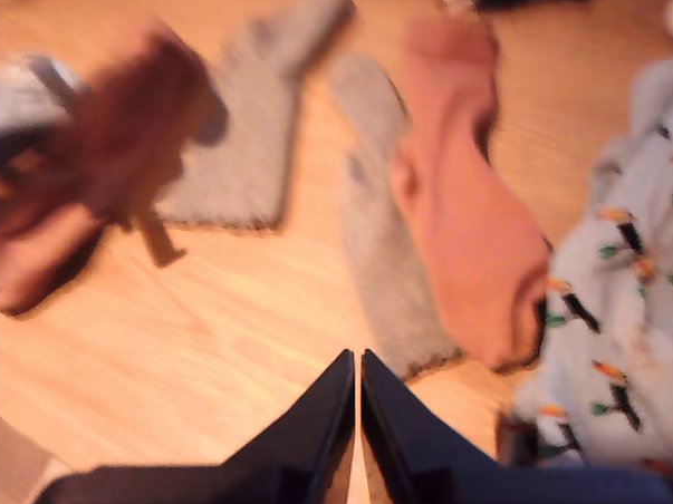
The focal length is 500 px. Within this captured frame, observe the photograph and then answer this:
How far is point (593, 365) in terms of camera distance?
0.23 meters

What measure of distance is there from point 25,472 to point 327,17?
362 millimetres

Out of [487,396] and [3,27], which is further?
[3,27]

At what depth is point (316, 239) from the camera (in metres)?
0.32

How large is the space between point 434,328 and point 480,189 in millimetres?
79

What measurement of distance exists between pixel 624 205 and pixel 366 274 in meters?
0.14

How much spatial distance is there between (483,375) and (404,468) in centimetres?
19.8

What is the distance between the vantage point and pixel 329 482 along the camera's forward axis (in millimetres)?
87

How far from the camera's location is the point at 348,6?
426 mm

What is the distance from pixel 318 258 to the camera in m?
0.31

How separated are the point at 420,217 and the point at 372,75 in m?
0.13

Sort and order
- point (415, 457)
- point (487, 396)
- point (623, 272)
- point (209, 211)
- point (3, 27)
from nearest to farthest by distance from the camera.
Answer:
point (415, 457), point (623, 272), point (487, 396), point (209, 211), point (3, 27)

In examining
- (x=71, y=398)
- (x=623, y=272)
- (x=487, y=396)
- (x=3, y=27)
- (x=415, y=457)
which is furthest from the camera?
(x=3, y=27)

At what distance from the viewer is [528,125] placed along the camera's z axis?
331mm

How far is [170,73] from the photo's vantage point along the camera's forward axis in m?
0.40

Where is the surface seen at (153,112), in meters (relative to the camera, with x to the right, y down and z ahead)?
(-0.139, -0.106, 0.390)

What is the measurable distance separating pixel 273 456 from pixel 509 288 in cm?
18.8

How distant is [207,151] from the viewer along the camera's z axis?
36.9 centimetres

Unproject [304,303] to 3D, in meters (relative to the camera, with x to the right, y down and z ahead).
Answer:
(-0.019, 0.031, 0.300)

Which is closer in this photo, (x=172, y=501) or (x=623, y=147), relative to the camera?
(x=172, y=501)

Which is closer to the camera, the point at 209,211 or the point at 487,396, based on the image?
the point at 487,396

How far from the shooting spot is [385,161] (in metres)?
0.32

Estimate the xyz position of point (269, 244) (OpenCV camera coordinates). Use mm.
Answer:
(-43, -5, 325)
